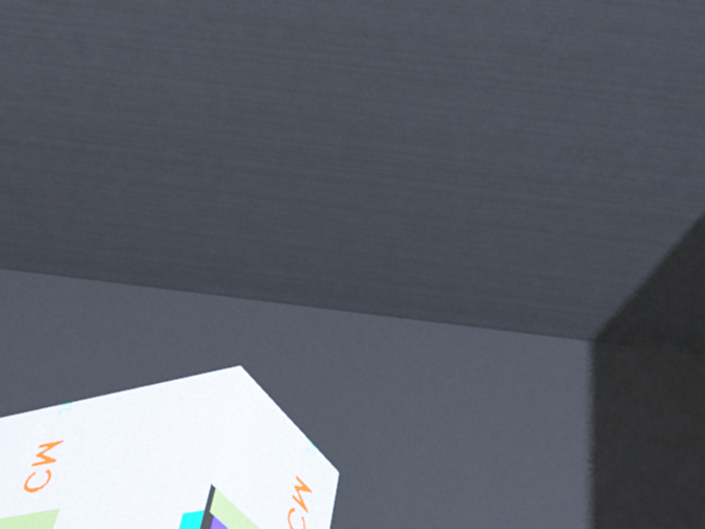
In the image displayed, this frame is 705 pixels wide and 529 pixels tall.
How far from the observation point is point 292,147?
1.398 ft

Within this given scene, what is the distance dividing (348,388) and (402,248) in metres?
0.062

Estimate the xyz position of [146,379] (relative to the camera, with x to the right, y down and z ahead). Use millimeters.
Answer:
(-84, 47, 470)

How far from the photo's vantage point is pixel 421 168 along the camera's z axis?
0.425m

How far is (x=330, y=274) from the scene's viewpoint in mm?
478

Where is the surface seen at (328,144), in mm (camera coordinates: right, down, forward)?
(-9, -44, 422)

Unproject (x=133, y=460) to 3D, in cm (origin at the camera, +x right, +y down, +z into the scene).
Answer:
(-6.0, 5.4, 31.8)

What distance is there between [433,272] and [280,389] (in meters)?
0.079

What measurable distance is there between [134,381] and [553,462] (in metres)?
0.171

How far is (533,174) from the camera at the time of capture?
0.419m

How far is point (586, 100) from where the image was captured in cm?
39.0

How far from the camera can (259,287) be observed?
1.610ft

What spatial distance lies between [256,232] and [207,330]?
5.2 centimetres

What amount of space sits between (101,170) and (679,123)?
0.219 meters

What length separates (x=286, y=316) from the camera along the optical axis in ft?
1.616

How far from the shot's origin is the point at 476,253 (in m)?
0.456

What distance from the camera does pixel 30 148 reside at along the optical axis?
0.446 m
